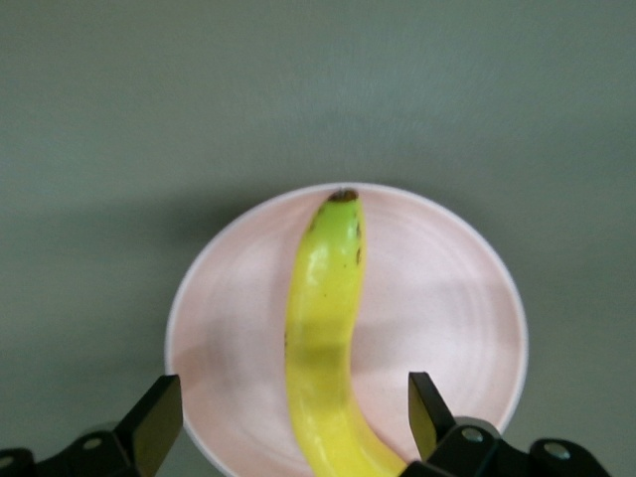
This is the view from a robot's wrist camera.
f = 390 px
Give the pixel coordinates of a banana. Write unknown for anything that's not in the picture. (323, 318)
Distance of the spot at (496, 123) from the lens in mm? 212
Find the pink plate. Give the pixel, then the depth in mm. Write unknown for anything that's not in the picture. (437, 288), 222 mm
